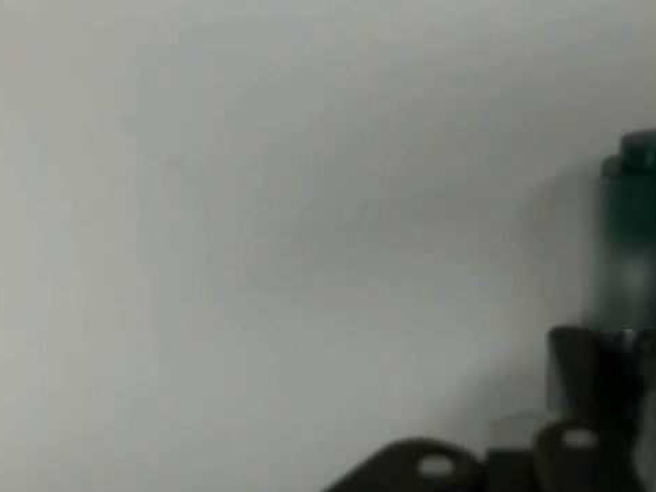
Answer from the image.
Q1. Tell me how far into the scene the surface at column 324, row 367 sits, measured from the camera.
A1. 18.8 centimetres.

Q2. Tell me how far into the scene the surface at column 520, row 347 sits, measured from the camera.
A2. 17.7 centimetres.

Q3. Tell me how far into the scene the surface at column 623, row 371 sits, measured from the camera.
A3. 15.3 centimetres.

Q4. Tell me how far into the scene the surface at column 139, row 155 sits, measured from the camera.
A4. 18.7 centimetres.

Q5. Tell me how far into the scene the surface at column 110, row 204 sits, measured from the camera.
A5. 19.1 centimetres.

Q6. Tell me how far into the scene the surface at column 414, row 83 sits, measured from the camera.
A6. 17.1 centimetres.

